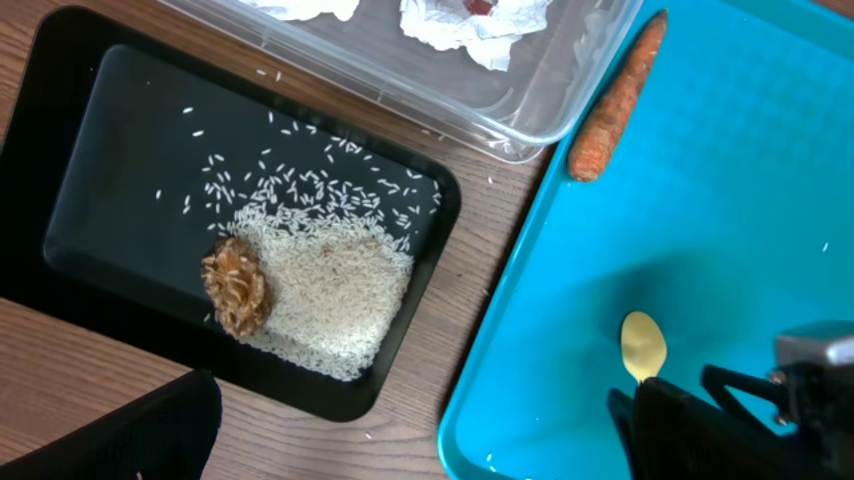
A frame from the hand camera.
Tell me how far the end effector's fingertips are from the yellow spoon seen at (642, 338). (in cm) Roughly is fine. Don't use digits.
twenty-nine centimetres
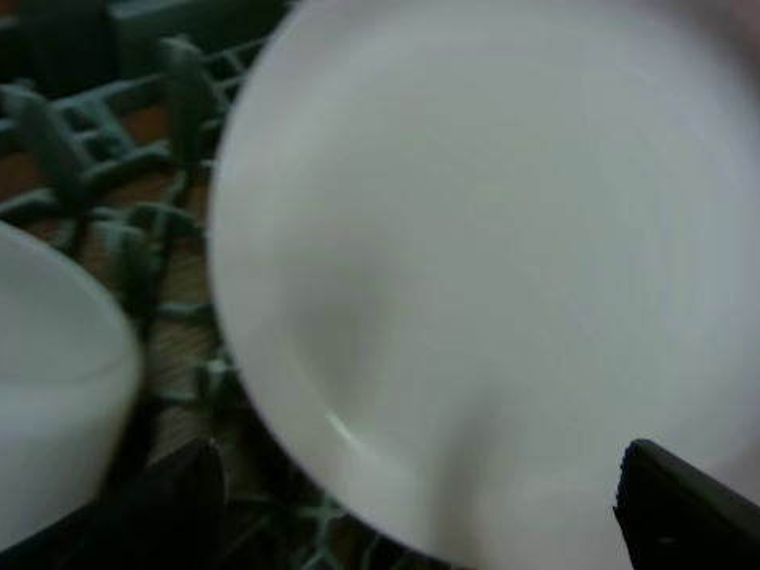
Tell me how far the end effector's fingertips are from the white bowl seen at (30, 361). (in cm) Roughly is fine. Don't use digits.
ten centimetres
